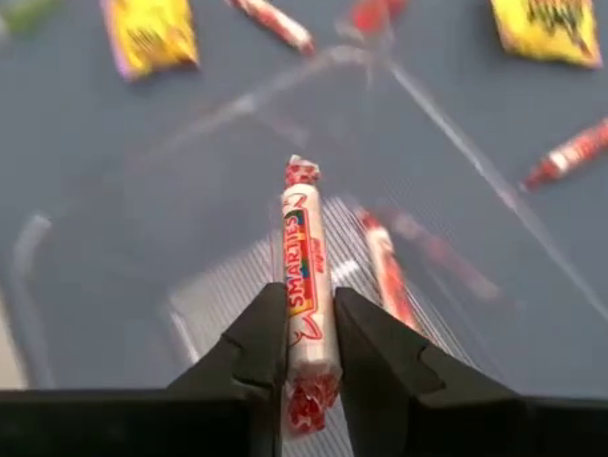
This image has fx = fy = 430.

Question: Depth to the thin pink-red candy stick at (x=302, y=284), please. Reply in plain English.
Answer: As far as I can tell, the thin pink-red candy stick at (x=302, y=284) is 4.0 inches from the camera.

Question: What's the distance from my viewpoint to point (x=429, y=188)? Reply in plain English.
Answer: Point (x=429, y=188) is at a depth of 9.8 inches.

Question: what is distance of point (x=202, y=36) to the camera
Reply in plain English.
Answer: The z-distance from the camera to point (x=202, y=36) is 11.7 inches.

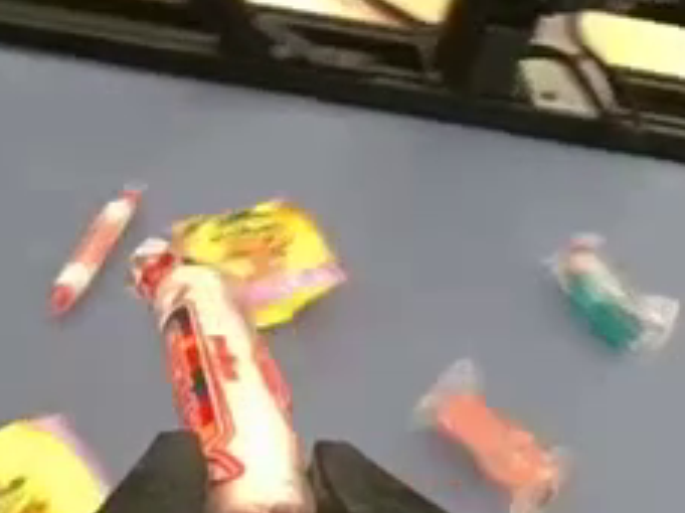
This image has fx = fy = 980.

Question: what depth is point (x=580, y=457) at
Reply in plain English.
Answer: The photo places point (x=580, y=457) at a depth of 17.0 inches.

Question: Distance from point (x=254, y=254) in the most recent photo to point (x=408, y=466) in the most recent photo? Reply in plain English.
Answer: Measured in 3D, the distance from point (x=408, y=466) in the most recent photo to point (x=254, y=254) in the most recent photo is 4.7 inches.

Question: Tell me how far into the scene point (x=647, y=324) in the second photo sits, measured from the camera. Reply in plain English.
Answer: The distance from the camera to point (x=647, y=324) in the second photo is 19.3 inches.

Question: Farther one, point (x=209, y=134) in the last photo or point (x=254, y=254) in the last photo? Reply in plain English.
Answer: Depth comparison of point (x=209, y=134) in the last photo and point (x=254, y=254) in the last photo: the farther is point (x=209, y=134) in the last photo.

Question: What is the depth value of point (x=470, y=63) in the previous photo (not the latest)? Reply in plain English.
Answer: The range from the camera to point (x=470, y=63) in the previous photo (not the latest) is 10.8 inches.

